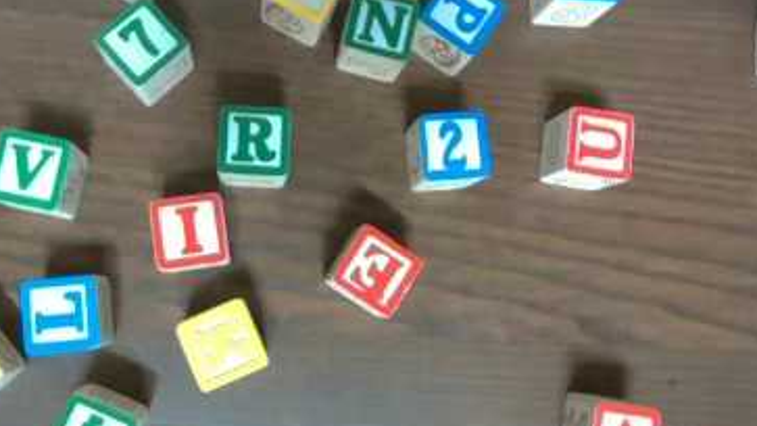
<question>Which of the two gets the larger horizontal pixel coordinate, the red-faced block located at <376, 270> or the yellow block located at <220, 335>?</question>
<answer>the red-faced block</answer>
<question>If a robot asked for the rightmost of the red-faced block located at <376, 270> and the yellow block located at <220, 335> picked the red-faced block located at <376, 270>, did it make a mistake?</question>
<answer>no</answer>
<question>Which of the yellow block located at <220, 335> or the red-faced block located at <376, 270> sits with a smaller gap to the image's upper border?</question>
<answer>the red-faced block</answer>
